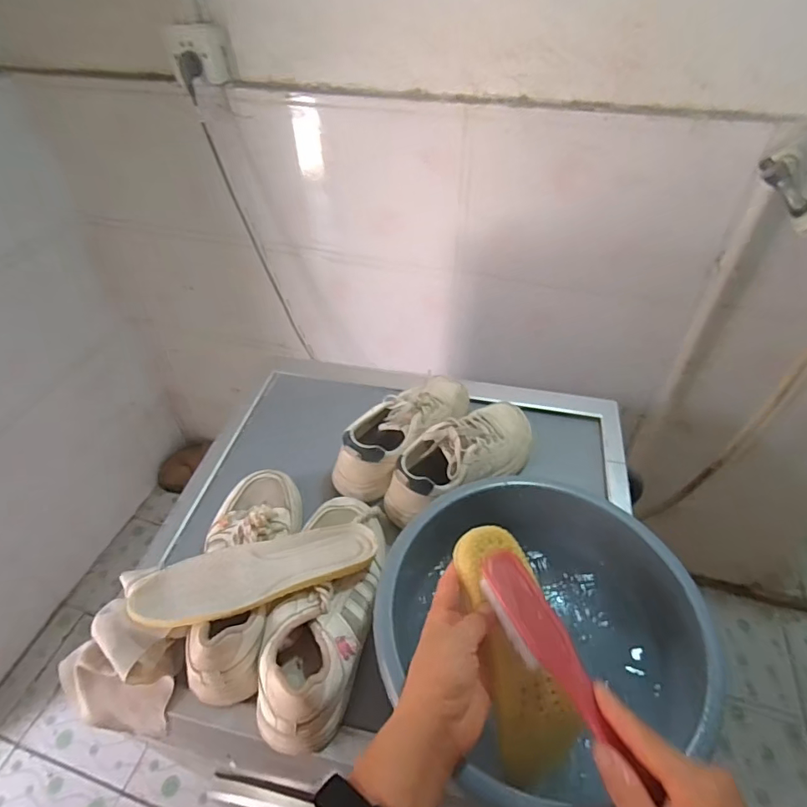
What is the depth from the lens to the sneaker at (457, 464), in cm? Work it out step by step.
Opposite edges: (384, 495), (531, 425)
Real size across the line of sight: about 21.4 cm
Size in the image = sqrt((531 - 384)^2 + (495 - 425)^2) = 163 px
Focal length: about 490 px
Depth = focal length * real size / size in the image = 490 * 21.4 / 163 = 64.3 cm
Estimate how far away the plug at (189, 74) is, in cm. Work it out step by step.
Opposite edges: (181, 52), (197, 105)
Real size across the line of sight: about 9.9 cm
Size in the image = sqrt((197 - 181)^2 + (105 - 52)^2) = 55 px
Depth = focal length * real size / size in the image = 490 * 9.9 / 55 = 88.2 cm
